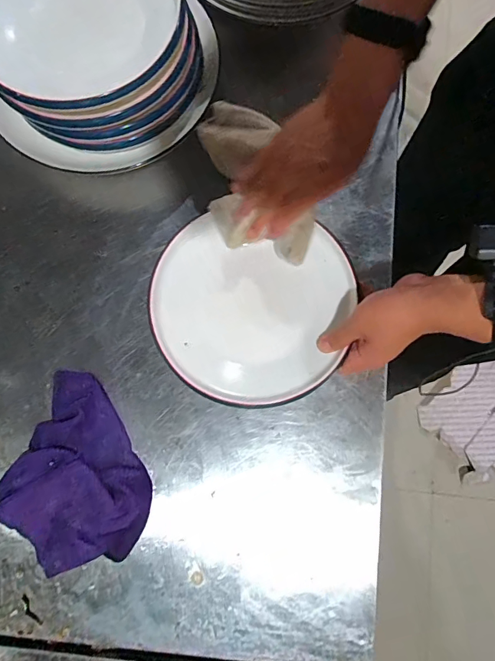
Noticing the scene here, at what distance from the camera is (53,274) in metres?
0.538

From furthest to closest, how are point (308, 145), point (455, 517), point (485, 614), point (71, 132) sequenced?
point (455, 517) → point (485, 614) → point (71, 132) → point (308, 145)

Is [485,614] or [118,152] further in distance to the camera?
[485,614]

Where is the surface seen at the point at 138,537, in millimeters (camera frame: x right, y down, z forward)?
(-119, 226, 473)

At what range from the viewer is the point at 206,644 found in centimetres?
46.2

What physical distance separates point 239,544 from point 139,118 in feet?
1.615

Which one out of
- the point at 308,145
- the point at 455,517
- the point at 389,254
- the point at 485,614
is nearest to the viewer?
the point at 308,145

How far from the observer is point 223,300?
0.492m

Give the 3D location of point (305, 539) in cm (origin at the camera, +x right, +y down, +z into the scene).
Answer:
(6.5, 23.3, 47.9)

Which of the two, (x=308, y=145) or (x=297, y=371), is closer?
(x=308, y=145)

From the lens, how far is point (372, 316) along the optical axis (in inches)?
16.19

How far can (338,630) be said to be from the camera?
0.465 metres

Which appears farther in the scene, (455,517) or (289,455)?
(455,517)

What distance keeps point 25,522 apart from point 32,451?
0.237 feet

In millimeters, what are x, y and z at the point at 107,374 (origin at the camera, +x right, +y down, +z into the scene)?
(-167, 52, 504)

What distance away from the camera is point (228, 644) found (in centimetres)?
46.1

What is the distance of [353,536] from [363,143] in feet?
1.385

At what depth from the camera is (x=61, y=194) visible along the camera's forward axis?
1.827 feet

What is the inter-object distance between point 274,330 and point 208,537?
242mm

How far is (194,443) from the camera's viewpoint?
495 mm

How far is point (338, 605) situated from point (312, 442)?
0.173 meters

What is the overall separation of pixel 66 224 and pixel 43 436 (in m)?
0.267

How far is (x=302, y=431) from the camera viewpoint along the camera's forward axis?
0.495 m
